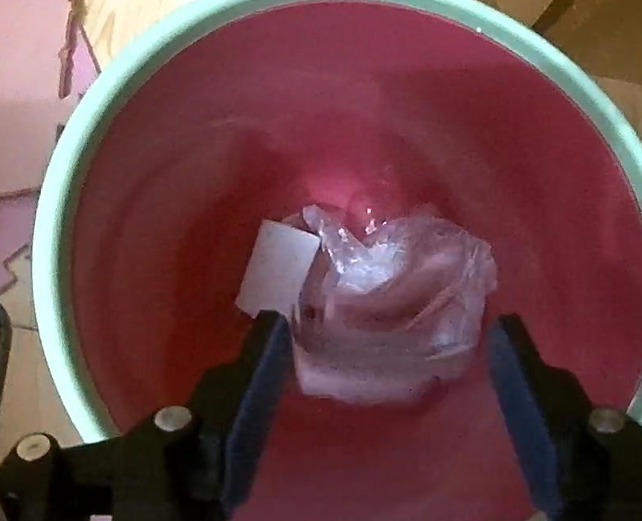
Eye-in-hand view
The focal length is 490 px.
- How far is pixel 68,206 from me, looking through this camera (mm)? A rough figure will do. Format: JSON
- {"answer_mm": 146}
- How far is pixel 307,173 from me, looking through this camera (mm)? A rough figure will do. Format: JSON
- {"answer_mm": 353}
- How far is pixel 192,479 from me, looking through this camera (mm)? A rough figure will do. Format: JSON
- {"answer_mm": 76}
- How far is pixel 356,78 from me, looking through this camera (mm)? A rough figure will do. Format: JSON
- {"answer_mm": 233}
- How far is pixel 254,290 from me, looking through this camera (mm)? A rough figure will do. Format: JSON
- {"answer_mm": 372}
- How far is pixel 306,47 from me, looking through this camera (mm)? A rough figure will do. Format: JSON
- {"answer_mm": 206}
